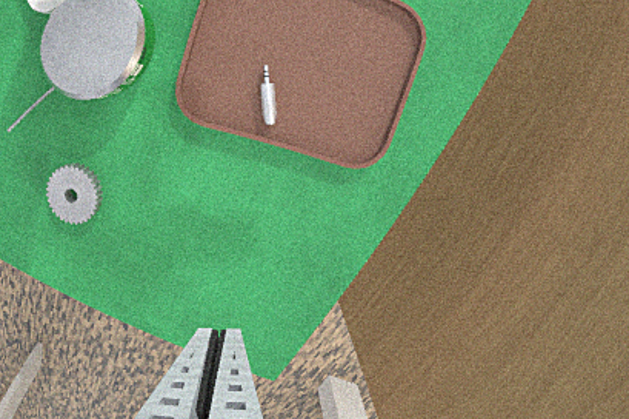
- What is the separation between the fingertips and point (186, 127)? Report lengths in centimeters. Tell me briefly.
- I'd put it at 20.2cm.
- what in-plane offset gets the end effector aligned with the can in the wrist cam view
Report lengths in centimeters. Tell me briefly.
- Go 10.5cm left and 10.5cm up.
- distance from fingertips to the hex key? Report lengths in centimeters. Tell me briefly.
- Distance is 27.3cm.
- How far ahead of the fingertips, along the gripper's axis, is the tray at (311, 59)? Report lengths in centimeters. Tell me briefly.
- Still 19.8cm.
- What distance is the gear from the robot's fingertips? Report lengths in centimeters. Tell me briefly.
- I estimate 23.6cm.
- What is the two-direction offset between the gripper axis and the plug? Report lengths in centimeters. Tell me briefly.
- You'd go 0.9cm right and 5.2cm up.
